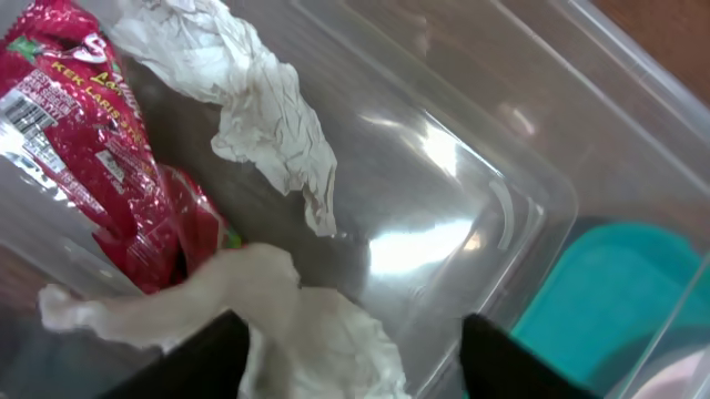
**Is 'go right' good advice for getting the gripper to the red snack wrapper at (100, 144), judging by the camera view?**
No

**Should someone behind the camera, looking the same way, grab the red snack wrapper at (100, 144) with their left or right hand if they want to reach across their body?**
Right

